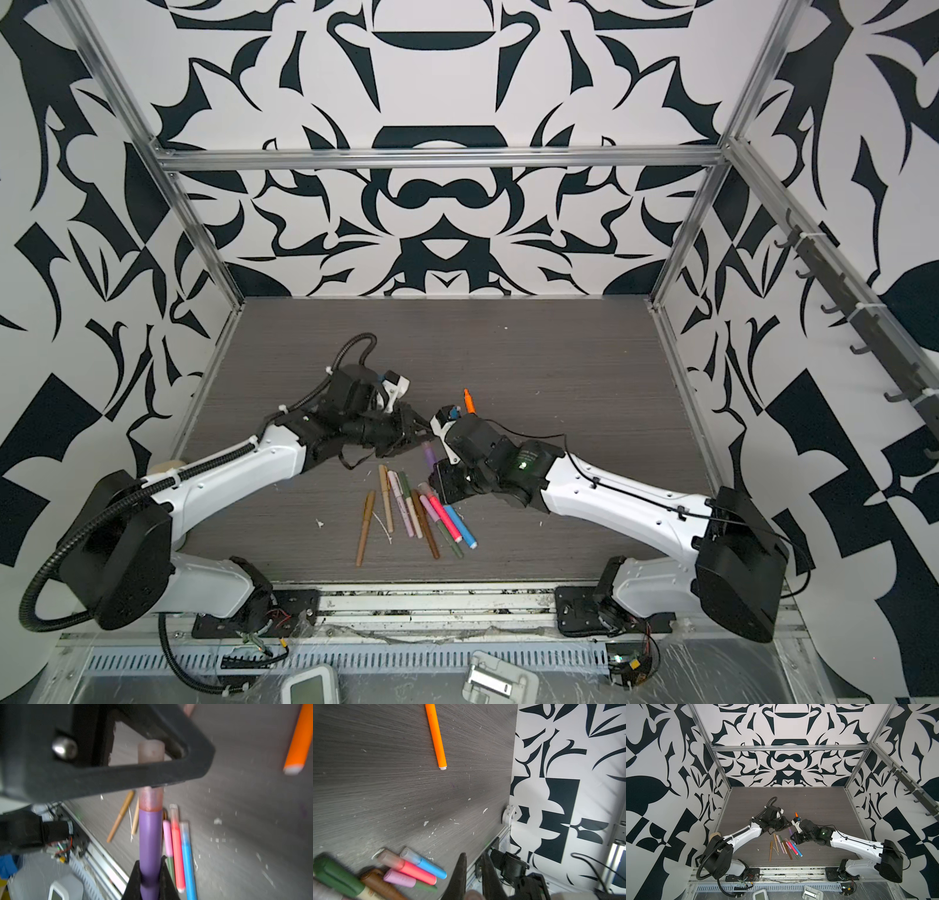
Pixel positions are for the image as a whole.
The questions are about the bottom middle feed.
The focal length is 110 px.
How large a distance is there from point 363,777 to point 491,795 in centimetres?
36.0

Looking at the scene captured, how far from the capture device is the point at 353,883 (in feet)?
0.425

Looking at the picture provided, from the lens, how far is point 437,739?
0.191 meters

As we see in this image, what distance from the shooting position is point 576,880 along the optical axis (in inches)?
22.35

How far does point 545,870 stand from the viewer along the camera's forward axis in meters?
0.647

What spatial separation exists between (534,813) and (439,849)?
1.882ft

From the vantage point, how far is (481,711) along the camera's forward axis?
0.301 meters

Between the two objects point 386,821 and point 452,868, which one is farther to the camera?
point 452,868

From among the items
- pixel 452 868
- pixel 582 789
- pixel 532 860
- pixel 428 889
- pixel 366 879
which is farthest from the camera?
pixel 532 860

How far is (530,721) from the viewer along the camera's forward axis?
1.858 feet

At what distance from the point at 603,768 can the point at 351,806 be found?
761 mm

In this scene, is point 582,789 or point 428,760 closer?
point 428,760

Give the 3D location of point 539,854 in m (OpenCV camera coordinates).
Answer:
(0.391, 0.315, 0.652)

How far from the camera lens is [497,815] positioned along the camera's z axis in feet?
1.693

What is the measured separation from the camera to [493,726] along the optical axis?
37.0cm

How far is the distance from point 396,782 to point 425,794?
1.98 inches

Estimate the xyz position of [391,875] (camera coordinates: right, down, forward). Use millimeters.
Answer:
(-119, 106, 159)
